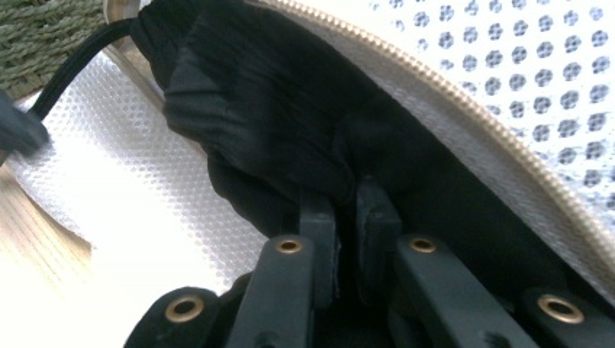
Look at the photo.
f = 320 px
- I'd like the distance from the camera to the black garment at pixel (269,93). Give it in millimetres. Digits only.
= 87
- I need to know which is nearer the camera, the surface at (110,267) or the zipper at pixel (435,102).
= zipper at pixel (435,102)
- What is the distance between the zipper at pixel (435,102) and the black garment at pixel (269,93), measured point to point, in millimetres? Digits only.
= 45
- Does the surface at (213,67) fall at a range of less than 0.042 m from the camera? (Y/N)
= N
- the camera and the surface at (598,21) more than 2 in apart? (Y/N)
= Y
